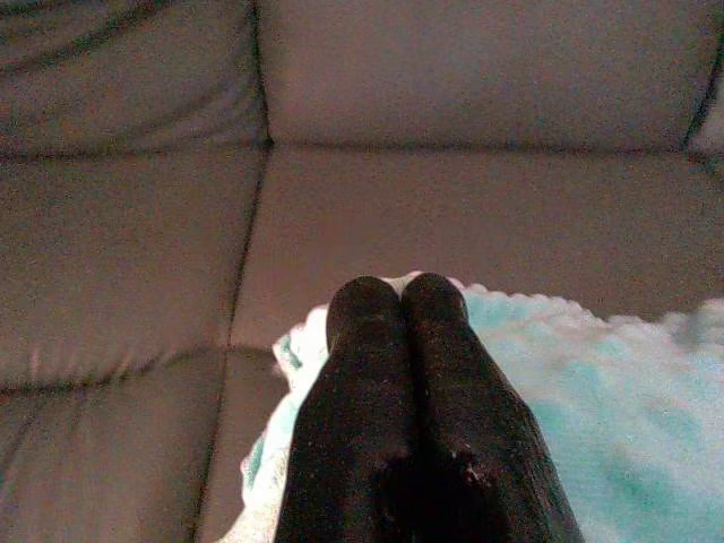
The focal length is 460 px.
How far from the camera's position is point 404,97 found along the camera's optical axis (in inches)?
21.17

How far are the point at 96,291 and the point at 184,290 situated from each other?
8.4cm

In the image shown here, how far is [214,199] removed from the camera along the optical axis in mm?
526

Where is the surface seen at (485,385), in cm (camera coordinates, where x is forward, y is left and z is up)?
(6.3, -1.6, -1.6)

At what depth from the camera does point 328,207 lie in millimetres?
518

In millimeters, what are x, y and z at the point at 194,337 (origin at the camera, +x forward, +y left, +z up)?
(419, 157, -62)

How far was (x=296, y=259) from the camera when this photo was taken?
1.539 feet

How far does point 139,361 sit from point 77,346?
6.1 cm

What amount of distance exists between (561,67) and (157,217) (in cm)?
48.6

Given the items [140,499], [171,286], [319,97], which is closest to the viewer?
[140,499]

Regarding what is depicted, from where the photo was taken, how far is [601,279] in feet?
1.452

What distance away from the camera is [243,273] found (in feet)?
1.523

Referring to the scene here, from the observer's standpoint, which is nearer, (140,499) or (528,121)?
(140,499)

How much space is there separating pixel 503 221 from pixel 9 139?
56.0 centimetres

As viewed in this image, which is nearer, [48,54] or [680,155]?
[48,54]

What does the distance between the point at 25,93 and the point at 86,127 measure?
0.064 metres

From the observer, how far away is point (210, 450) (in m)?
0.357

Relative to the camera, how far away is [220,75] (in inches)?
21.43

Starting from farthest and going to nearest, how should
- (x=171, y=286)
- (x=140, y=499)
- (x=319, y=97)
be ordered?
(x=319, y=97) → (x=171, y=286) → (x=140, y=499)

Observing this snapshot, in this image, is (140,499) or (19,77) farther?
(19,77)

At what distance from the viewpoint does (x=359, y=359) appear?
0.067 m

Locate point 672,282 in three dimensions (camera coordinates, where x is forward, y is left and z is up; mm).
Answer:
(442, -294, -12)

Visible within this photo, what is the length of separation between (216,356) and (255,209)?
0.189 m
